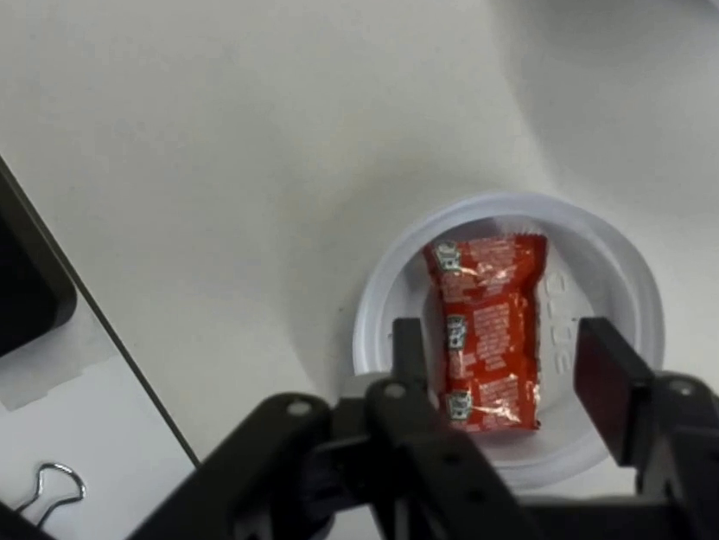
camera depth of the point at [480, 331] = 7.2 in
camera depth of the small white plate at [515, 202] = 7.2 in
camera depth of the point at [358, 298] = 7.9 in
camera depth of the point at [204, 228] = 7.7 in
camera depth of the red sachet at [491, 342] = 7.3 in
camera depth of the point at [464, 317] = 7.2 in
